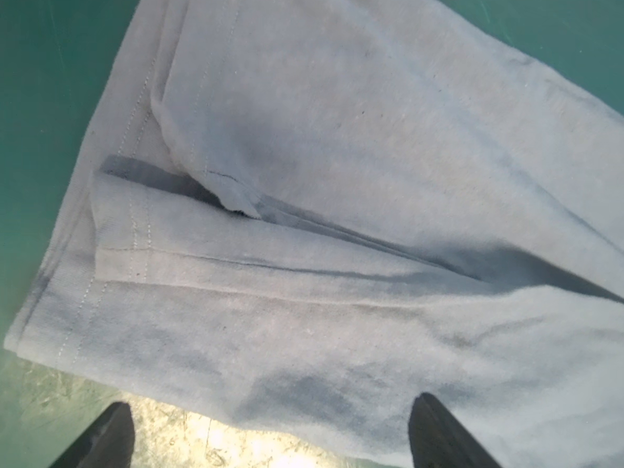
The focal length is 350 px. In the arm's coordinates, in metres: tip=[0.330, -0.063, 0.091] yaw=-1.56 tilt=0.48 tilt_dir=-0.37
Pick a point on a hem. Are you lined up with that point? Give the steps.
Hem: pixel (119, 110)
Spot straight below the gripper: (233, 301)
Error right in the image: about -0.052 m
Error up in the image: about 0.086 m
Image right, in the arm's axes = (cos(yaw), sin(yaw)) = (cos(-1.56), sin(-1.56)) = (0.011, -1.000)
Image up, in the arm's axes = (-sin(yaw), cos(yaw)) = (1.000, 0.011)
Move = error right * image right + error up * image up = -0.052 * (0.011, -1.000) + 0.086 * (1.000, 0.011) = (0.085, 0.053) m
New position = tip + move = (0.330, -0.063) + (0.085, 0.053) = (0.415, -0.010) m
Distance to move = sqrt(0.085^2 + 0.053^2) = 0.100 m
Lined up (within 0.02 m)? 0.100 >= 0.02, so no
